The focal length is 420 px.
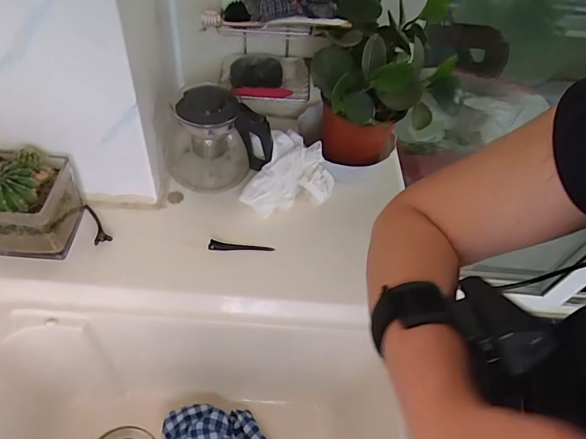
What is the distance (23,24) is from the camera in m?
0.397

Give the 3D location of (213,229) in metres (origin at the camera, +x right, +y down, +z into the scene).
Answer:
(-0.114, 0.015, 0.605)

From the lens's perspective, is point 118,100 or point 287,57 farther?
point 287,57

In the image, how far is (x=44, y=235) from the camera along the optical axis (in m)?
0.475

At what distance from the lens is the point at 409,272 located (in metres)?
0.292

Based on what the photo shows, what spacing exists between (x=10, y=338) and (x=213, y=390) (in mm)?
284

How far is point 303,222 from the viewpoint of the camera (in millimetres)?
642

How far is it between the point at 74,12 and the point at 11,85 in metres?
0.119

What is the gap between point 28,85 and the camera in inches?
17.24

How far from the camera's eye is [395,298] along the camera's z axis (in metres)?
0.280

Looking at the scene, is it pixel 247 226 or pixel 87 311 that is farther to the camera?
pixel 247 226

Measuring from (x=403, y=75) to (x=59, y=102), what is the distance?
1.258 ft

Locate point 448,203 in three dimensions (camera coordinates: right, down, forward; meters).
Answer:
(0.117, -0.012, 0.325)

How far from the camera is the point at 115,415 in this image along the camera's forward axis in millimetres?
601

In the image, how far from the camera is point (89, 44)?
406 millimetres

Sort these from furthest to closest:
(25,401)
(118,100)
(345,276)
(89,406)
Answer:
1. (345,276)
2. (89,406)
3. (25,401)
4. (118,100)

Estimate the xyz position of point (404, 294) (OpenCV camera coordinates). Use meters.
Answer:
(0.073, 0.049, 0.281)

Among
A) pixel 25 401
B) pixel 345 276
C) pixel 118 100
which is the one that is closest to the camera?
pixel 118 100

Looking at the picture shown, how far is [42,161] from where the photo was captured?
482 mm

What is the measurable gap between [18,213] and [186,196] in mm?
213

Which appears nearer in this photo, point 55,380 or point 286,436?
point 55,380

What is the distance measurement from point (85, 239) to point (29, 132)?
0.144 meters

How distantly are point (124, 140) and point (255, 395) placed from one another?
0.405 meters
